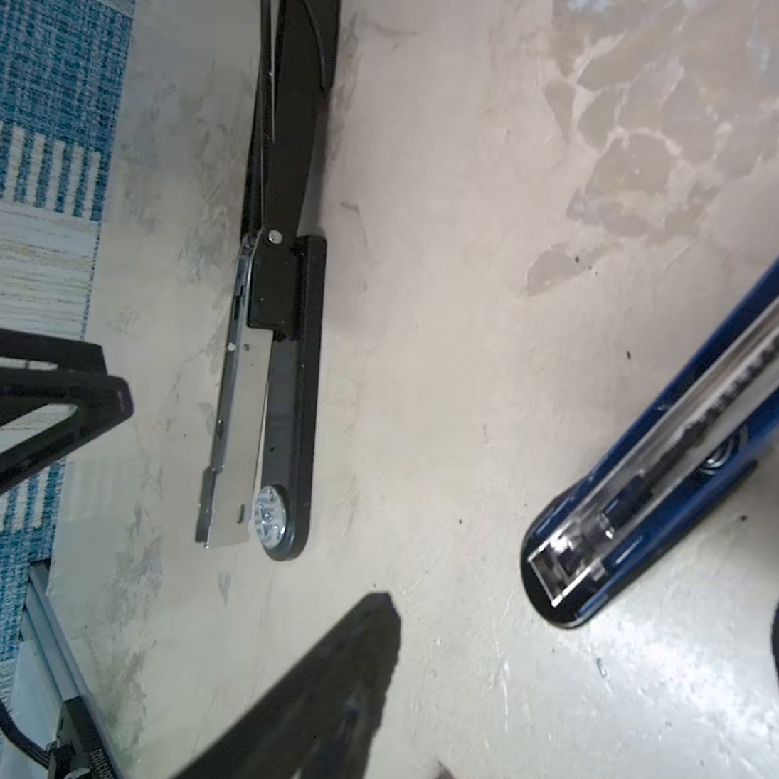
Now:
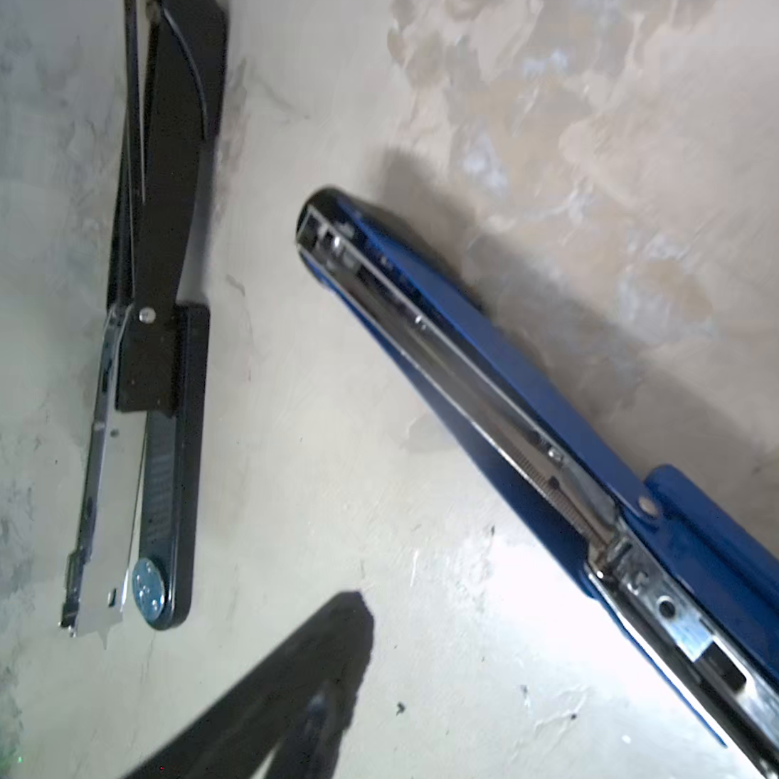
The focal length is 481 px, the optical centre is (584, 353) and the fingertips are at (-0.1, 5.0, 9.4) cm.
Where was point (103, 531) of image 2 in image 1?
[234, 442]
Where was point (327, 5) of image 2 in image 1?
out of view
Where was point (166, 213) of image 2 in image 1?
[291, 150]
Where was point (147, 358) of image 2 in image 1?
[274, 278]
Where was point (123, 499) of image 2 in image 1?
[253, 413]
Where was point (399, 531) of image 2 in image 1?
[522, 380]
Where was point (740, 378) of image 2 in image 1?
out of view
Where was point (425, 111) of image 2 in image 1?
out of view
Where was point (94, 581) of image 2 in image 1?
[226, 493]
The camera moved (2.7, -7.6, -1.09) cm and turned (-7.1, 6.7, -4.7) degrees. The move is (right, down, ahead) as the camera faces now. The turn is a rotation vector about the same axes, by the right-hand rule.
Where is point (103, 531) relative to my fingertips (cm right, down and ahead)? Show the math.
Match in image 1: (234, 442)
Lens distortion: small
With the camera's turn undone = (234, 442) rotated by (7.1, -6.7, 4.7) degrees = (140, 353)
Shift in y = 353 - 531 = -178 px
Pixels from centre = 353 - 353 = 0 px
Depth = (focal length * move down - pixels from centre * move ahead) / shift = (481 * (-7.6) - 0 * (-1.09)) / (-178) = (-3655.6 - 0) / (-178) = -3655.6 / (-178) = 20.5 cm
Right of the camera ≈ -20.6 cm
Down from the camera ≈ 7.2 cm
Offset = (right, down, depth) - fingertips = (-20.6, 7.2, 20.5) - (-0.1, 5.0, 9.4) = (-20.5, 2.2, 11.1) cm
Between the fingers? no
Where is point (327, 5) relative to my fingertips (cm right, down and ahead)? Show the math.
Match in image 1: out of view, so can't triangulate
Estimated depth ≈ 19.6 cm
Right of the camera ≈ -10.5 cm
Down from the camera ≈ -13.3 cm
Offset = (right, down, depth) - fingertips = (-10.5, -13.3, 19.6) - (-0.1, 5.0, 9.4) = (-10.4, -18.3, 10.2) cm
Between the fingers? no
